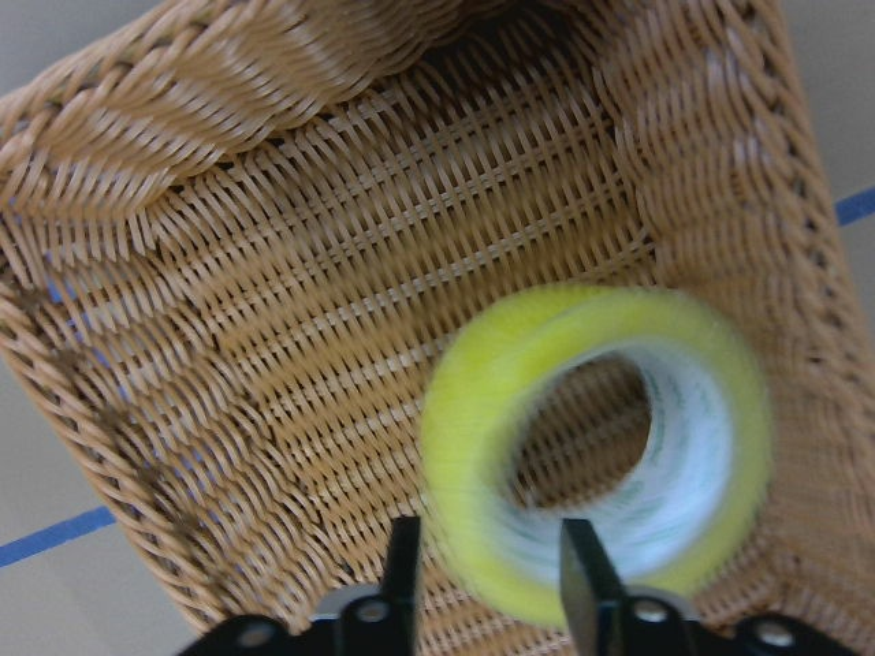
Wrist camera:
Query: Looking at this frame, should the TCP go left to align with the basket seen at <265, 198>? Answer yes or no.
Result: Yes
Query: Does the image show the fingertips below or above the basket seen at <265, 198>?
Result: Below
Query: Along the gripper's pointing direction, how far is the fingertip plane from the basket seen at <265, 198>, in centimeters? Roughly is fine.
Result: Approximately 9 centimeters
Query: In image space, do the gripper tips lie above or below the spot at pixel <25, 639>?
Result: Above
